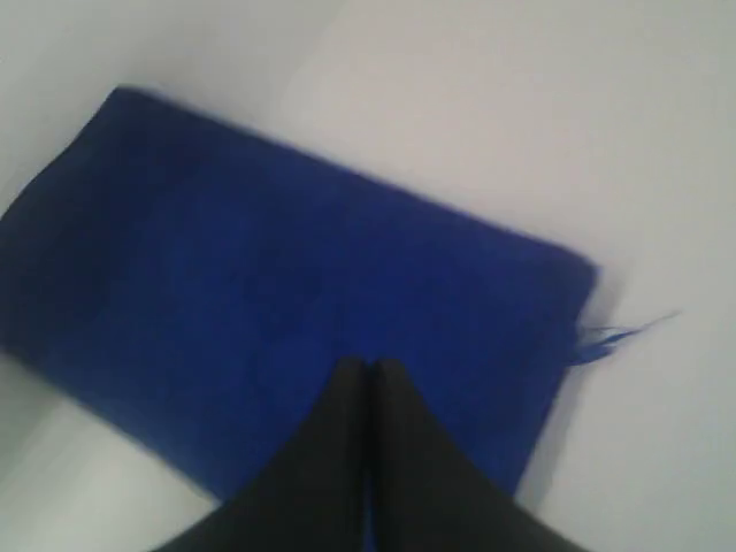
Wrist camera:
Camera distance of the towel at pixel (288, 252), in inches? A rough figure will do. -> Around 11 inches.
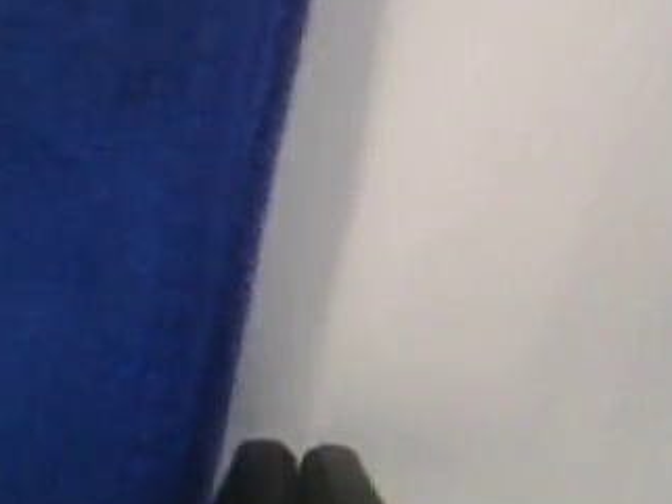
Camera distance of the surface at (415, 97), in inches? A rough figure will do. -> Around 5 inches.
